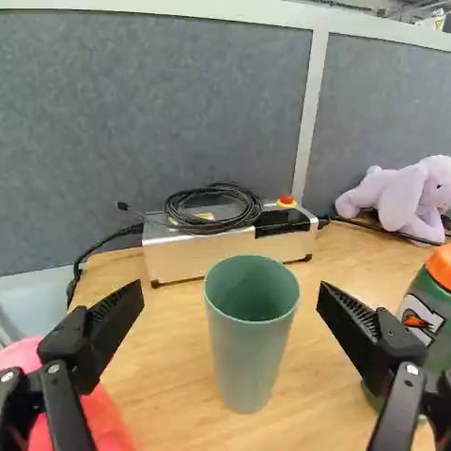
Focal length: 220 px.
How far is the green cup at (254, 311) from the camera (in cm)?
26.0
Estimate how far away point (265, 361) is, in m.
0.20
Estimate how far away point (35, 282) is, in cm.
57.0
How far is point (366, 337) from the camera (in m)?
0.12
